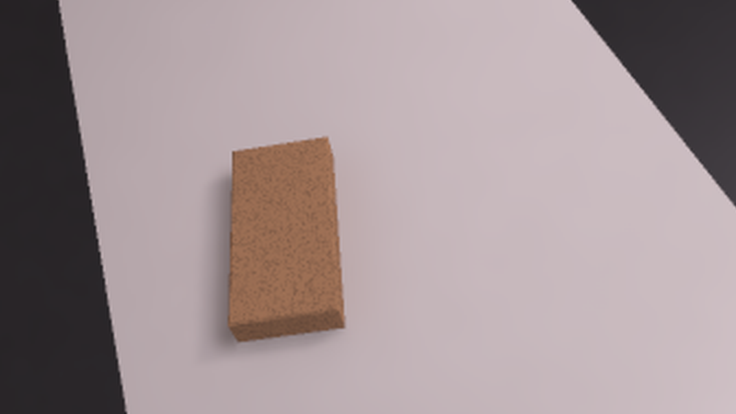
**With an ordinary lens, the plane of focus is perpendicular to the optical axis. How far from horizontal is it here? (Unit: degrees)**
approx. 37 degrees

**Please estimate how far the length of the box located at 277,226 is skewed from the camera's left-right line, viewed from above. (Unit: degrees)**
approx. 85 degrees

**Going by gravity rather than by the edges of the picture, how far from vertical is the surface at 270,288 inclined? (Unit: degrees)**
approx. 90 degrees

